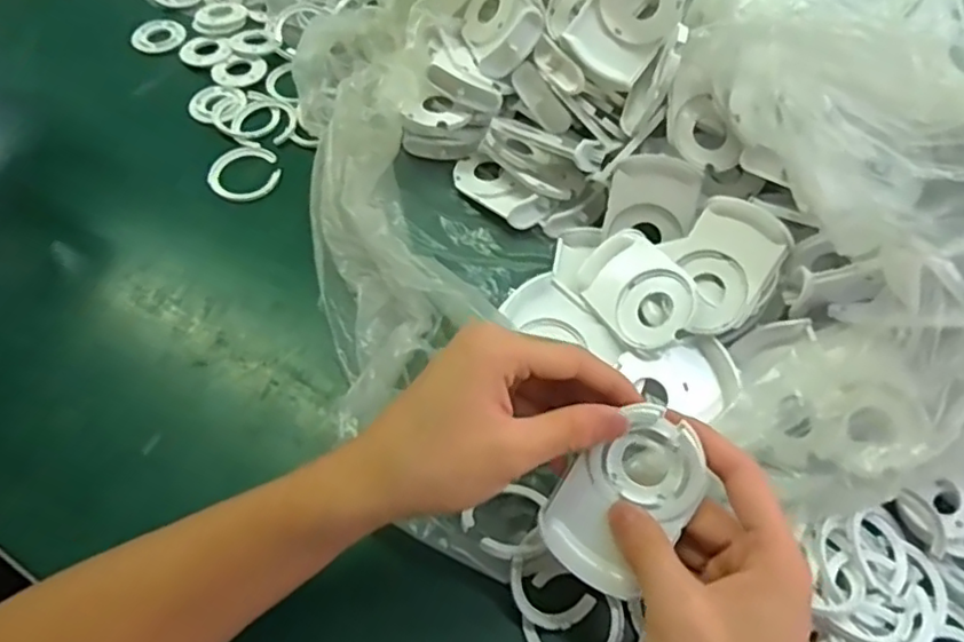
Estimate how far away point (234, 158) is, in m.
0.515
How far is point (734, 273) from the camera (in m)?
0.413
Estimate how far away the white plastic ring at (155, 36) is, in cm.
60.7
